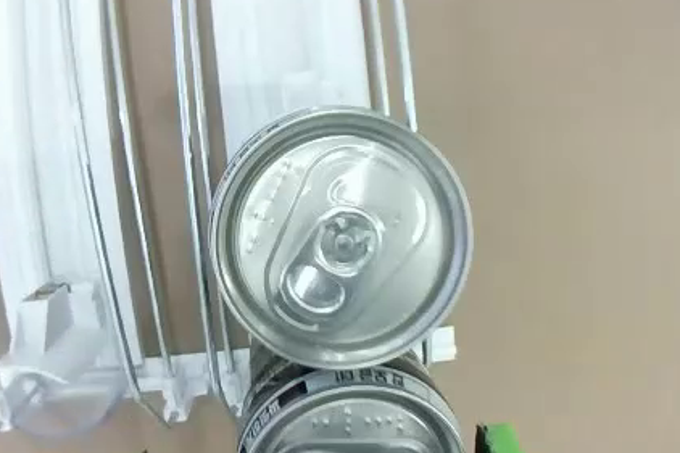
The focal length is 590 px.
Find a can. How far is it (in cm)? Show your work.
Pixel: (342, 236)
Edge pixels: (210, 237), (471, 237)
Span in pixels = 471 - 210 = 261 px
True span ≈ 5.5 cm
Depth = focal length × true span / span in pixels = 590 × 5.5 / 261 = 12.4 cm
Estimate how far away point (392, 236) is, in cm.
11.9
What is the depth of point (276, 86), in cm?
25.0
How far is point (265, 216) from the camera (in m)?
0.12
